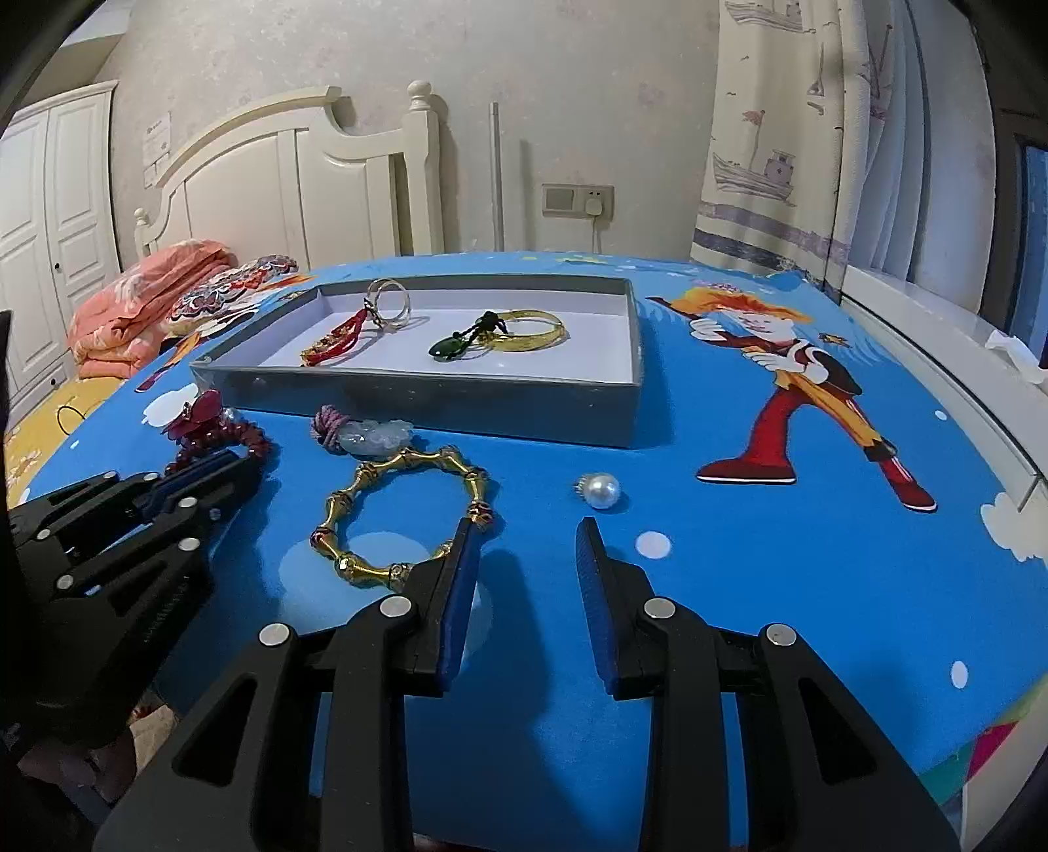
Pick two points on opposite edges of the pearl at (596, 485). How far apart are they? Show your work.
Physical size ≈ 1.6 cm
Edges: (585, 474), (615, 504)
Size in the image = sqrt((615 - 585)^2 + (504 - 474)^2) = 42 px
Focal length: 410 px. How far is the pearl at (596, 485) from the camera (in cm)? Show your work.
Depth = focal length * physical size / size in the image = 410 * 1.6 / 42 = 15.6 cm
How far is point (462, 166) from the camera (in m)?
0.864
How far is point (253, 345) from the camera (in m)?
0.268
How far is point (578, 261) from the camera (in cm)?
48.0
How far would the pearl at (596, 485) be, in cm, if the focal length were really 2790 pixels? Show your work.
Depth = focal length * physical size / size in the image = 2790 * 1.6 / 42 = 106.3 cm
